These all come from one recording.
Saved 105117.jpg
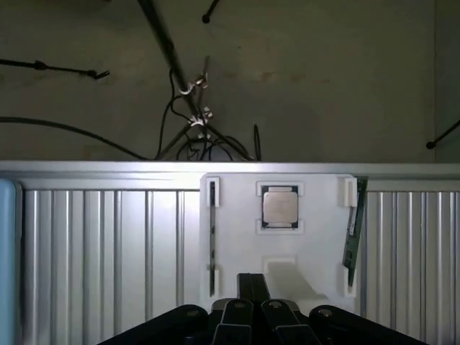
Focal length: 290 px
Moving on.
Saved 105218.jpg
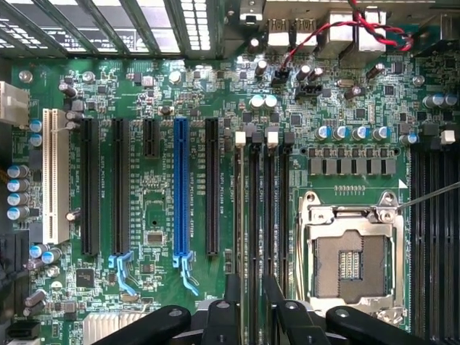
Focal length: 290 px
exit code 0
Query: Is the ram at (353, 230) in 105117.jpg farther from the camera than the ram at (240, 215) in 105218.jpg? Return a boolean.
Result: True
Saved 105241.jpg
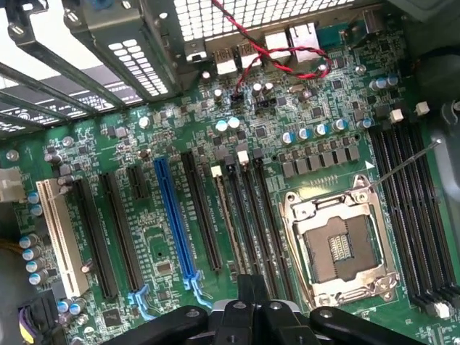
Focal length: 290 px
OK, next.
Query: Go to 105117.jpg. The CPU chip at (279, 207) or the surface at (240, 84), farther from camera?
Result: The surface at (240, 84)
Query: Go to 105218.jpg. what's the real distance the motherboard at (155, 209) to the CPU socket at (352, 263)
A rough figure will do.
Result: 142 mm
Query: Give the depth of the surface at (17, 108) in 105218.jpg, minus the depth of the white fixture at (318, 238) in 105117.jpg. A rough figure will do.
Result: -178 mm
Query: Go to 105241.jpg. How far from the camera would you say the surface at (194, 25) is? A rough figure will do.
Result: 163 mm
